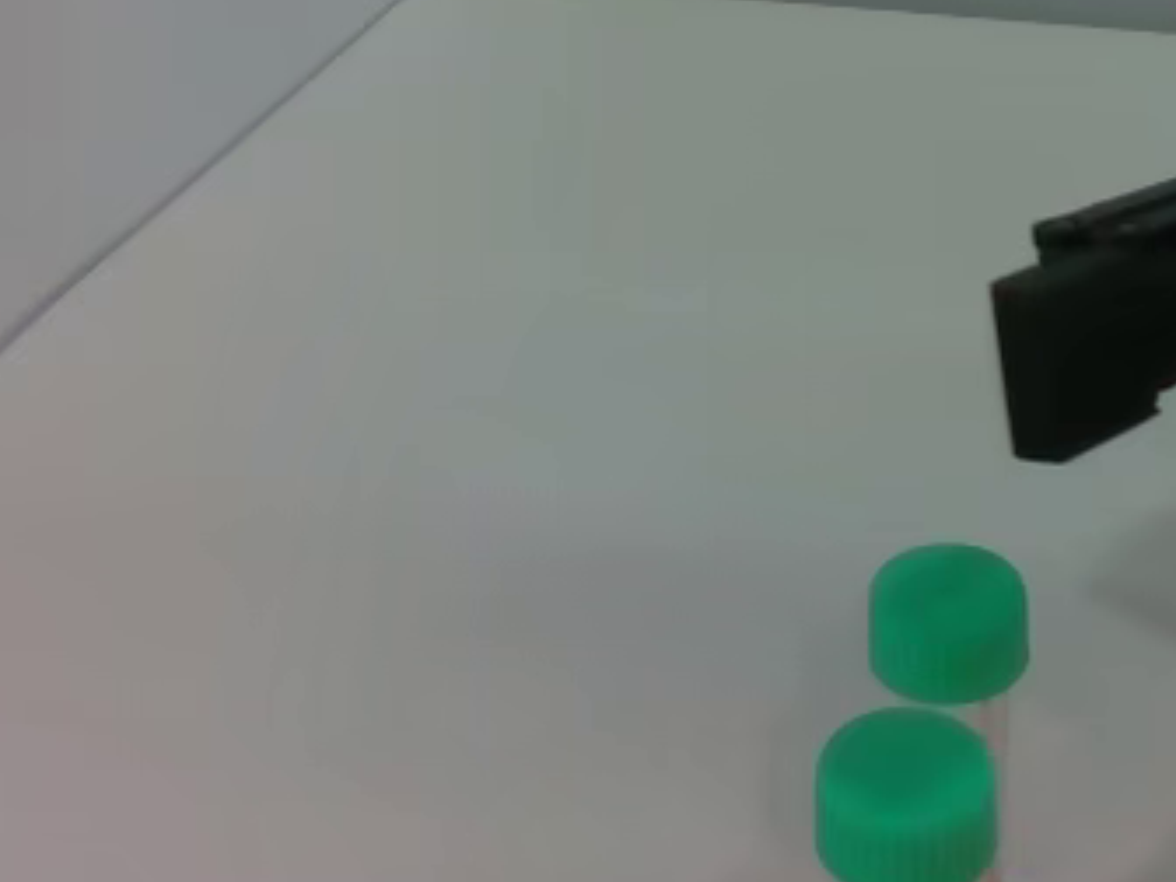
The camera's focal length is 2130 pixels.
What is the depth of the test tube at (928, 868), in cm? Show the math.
Physical size ≈ 1.8 cm
Opposite edges: (827, 868), (988, 868)
Size in the image = 988 − 827 = 161 px
Depth = focal length × physical size / size in the image = 2130 × 1.8 / 161 = 23.8 cm
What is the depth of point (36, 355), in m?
0.558
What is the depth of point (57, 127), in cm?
57.3
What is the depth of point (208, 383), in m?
0.548
